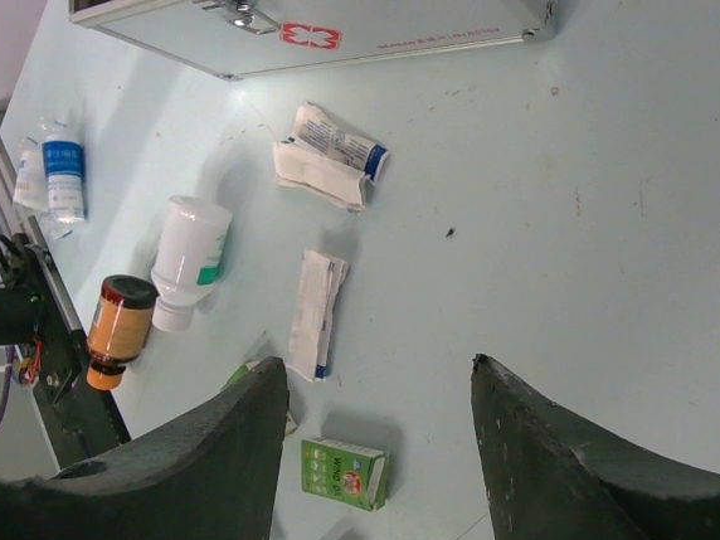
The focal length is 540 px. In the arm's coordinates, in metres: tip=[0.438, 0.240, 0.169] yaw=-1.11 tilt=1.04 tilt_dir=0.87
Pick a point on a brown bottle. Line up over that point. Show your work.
Brown bottle: pixel (118, 330)
Spot straight below the gripper: (548, 345)
Offset right in the image ≈ -0.348 m
Offset up in the image ≈ 0.004 m
Image right, in the arm's axes = (cos(yaw), sin(yaw)) = (cos(-1.11), sin(-1.11)) = (0.445, -0.896)
Image up, in the arm's axes = (-sin(yaw), cos(yaw)) = (0.896, 0.445)
Move = offset right × image right + offset up × image up = -0.348 × (0.445, -0.896) + 0.004 × (0.896, 0.445) = (-0.151, 0.314) m
Target = tip + move = (0.438, 0.240) + (-0.151, 0.314) = (0.287, 0.554) m
Length of the move = √((-0.151)² + 0.314²) = 0.348 m
Lined up already (within 0.02 m)? 0.348 ≥ 0.02, so no
